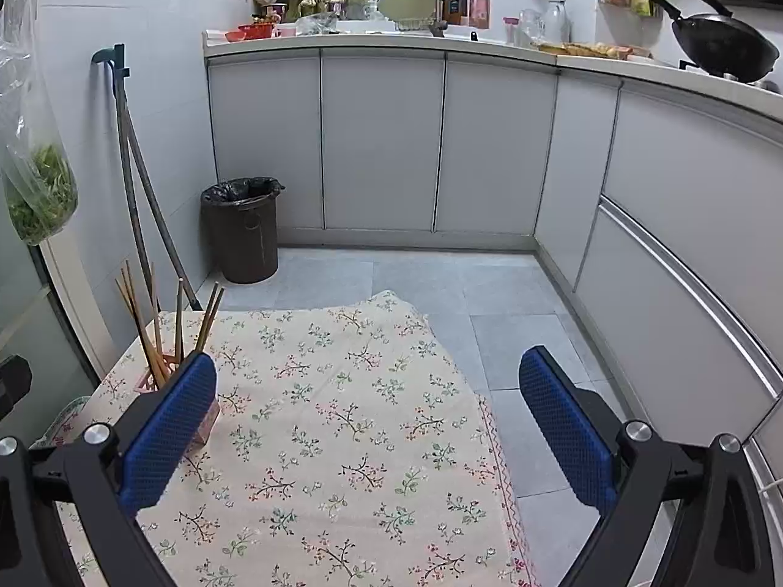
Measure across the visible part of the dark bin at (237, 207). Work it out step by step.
Actual size: about 36.4 cm
Opposite edges: (242, 178), (242, 283)
Apparent size = 283 - 178 = 105 px
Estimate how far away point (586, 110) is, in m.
0.93
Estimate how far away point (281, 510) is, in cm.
34.8
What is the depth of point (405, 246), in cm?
142.4
